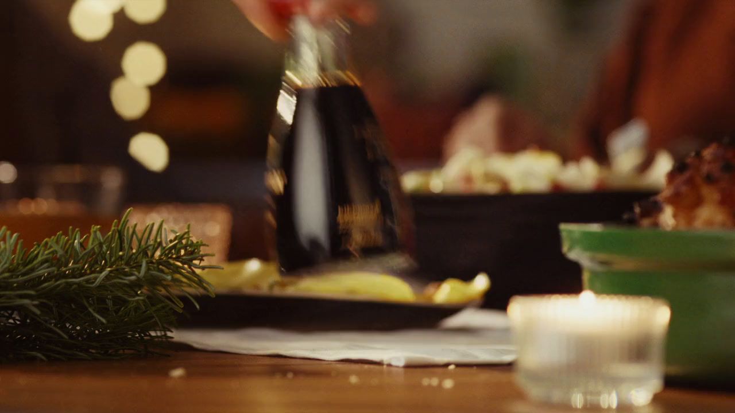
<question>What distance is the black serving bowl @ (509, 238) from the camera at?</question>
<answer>84.9 centimeters</answer>
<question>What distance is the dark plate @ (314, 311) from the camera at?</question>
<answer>69.8 centimeters</answer>
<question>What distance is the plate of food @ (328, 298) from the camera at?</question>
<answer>69.2 centimeters</answer>
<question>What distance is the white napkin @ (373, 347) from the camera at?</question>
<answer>62.7 centimeters</answer>
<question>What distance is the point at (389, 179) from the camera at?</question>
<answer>72.1 centimeters</answer>
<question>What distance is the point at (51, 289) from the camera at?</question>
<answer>58.6 centimeters</answer>
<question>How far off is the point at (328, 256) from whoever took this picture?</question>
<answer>69.7 centimeters</answer>
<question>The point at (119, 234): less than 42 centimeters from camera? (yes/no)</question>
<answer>No</answer>
